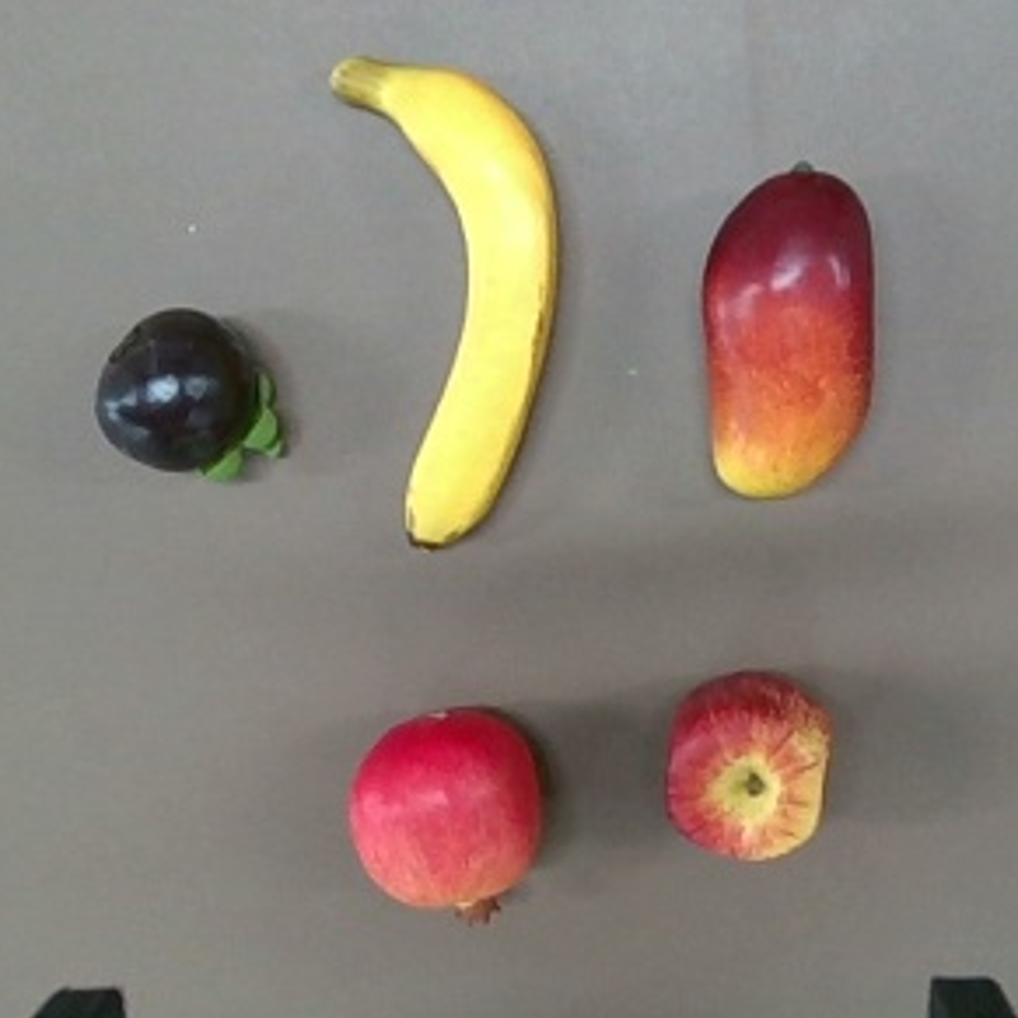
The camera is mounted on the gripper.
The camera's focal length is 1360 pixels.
**Question:** If this camera image were flipped horizontally once, which side of the apple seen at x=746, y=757 would the banana be on: left or right?
**Answer:** right

**Question:** If an outpainting tool extended the scene outward past the banana, away from the apple, which border would grow, right or left?
**Answer:** left

**Question:** Drawing a vertical divider line midway between the red fruit seen at x=446, y=799 and the elongated red-yellow fruit seen at x=795, y=257, which side of it is the elongated red-yellow fruit seen at x=795, y=257 on, right or left?
**Answer:** right

